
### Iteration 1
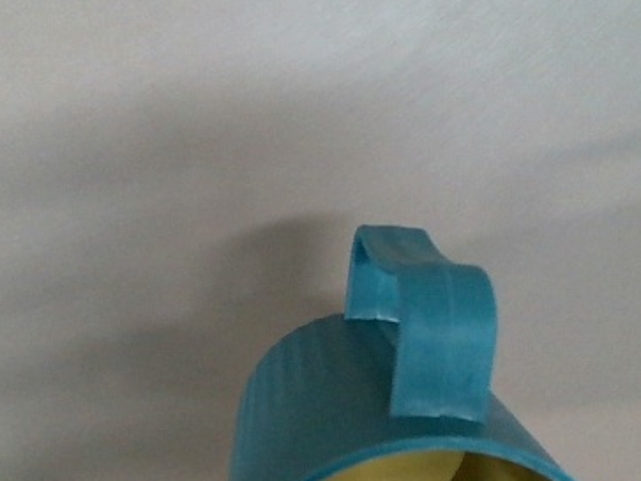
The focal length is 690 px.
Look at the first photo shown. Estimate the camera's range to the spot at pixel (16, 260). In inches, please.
Close to 10.6 inches.
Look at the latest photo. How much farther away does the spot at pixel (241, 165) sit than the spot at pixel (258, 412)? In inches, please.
Depth difference is 4.2 inches.

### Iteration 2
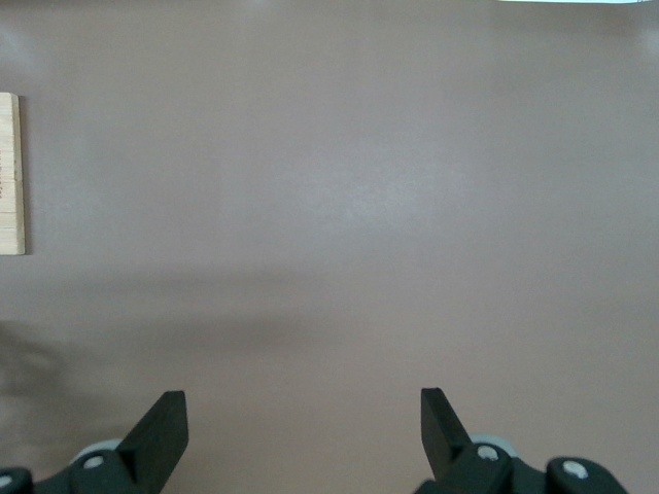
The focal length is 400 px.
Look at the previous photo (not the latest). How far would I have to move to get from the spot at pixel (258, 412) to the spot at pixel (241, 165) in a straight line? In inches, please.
Estimated: 5.0 inches.
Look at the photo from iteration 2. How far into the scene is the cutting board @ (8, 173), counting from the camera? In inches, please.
22.8 inches, roughly.
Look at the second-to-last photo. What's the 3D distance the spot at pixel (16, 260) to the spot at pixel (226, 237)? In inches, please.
Approximately 3.4 inches.
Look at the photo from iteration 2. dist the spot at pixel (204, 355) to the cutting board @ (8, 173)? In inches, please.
My estimate is 15.5 inches.
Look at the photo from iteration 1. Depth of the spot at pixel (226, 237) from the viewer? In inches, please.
I'd say 10.6 inches.
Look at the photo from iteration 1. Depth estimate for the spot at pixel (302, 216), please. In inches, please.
About 10.6 inches from the camera.
